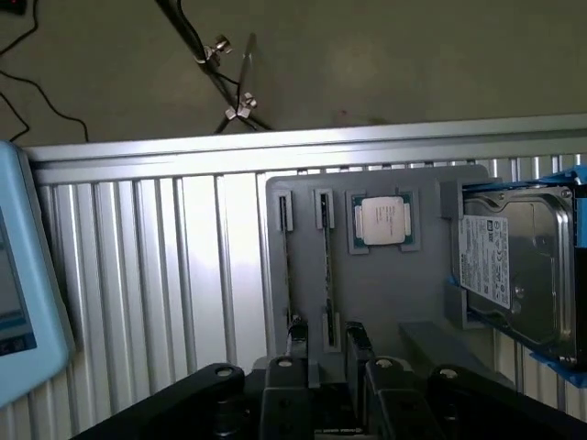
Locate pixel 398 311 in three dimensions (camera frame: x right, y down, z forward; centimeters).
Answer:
(9.8, 8.1, 33.4)

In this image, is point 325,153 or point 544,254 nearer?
point 544,254

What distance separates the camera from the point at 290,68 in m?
1.168

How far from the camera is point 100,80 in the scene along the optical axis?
1175mm

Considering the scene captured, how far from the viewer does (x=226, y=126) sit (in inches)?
33.12

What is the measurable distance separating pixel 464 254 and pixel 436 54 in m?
1.099

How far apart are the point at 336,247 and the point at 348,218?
0.030m

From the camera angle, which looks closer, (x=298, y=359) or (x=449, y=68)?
(x=298, y=359)

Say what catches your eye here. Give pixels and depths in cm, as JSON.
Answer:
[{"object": "round pivot pin", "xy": [220, 371], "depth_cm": 10.0}]

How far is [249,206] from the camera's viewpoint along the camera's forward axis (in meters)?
0.344

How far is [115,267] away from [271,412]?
31.5cm

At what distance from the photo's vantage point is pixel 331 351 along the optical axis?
0.317 m

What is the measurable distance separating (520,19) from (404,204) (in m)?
1.249

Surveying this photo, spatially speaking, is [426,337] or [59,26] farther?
[59,26]

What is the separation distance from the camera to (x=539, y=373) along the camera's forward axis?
34.9cm

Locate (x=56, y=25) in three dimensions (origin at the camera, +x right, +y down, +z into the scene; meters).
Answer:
(-0.777, -0.654, 1.172)

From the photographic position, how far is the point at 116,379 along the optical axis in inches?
13.83

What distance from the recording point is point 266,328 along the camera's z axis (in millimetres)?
350
